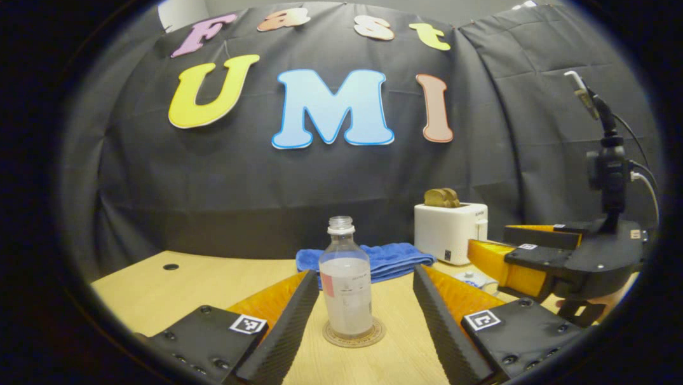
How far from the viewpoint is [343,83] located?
0.593 m

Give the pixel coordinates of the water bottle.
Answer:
(345, 280)

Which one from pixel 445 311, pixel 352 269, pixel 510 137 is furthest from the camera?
pixel 510 137

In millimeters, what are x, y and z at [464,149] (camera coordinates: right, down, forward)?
(448, -178, 632)

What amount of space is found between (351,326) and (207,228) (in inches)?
21.69

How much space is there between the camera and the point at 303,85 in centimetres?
57.7

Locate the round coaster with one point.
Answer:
[357, 342]

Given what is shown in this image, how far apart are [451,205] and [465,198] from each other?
0.185m

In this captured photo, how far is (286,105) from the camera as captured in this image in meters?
0.570

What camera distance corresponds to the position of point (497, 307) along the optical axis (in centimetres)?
5.8

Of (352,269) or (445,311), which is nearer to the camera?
(445,311)

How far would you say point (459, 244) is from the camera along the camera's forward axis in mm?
440

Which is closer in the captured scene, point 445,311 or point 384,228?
point 445,311

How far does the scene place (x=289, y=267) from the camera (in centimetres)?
55.2

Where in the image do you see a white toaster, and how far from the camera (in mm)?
[450, 230], 459 mm

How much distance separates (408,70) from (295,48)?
45.6 centimetres

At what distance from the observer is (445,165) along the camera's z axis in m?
0.630

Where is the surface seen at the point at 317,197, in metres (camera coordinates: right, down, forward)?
(-0.070, 0.017, 0.580)

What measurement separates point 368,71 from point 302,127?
34.4 centimetres

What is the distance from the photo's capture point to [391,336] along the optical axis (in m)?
0.234

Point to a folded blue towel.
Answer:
(390, 258)

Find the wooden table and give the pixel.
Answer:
(206, 280)
